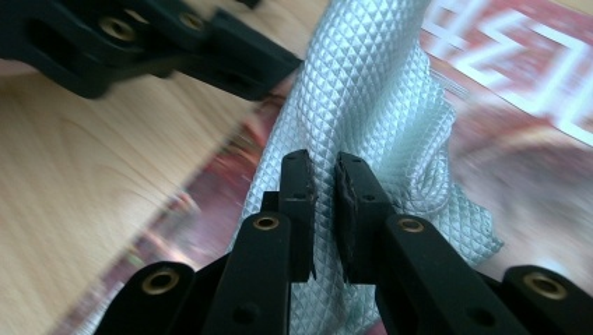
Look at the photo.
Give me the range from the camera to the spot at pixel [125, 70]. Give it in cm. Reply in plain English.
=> From where the picture was taken, the spot at pixel [125, 70] is about 7.3 centimetres away.
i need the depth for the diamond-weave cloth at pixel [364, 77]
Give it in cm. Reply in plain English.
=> Relative to the camera, the diamond-weave cloth at pixel [364, 77] sits at a depth of 9.0 centimetres.
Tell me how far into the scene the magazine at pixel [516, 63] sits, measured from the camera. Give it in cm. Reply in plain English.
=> From the viewpoint of this photo, the magazine at pixel [516, 63] is 12.4 centimetres away.
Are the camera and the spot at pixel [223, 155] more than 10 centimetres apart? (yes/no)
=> Yes
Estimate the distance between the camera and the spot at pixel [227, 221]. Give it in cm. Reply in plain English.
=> In camera coordinates, the spot at pixel [227, 221] has a depth of 12.0 centimetres.
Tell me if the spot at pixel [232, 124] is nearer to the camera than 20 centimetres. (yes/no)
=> Yes
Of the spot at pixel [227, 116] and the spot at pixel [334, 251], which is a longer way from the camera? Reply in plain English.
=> Of the pair the spot at pixel [227, 116] and the spot at pixel [334, 251], the one farther out is the spot at pixel [227, 116].
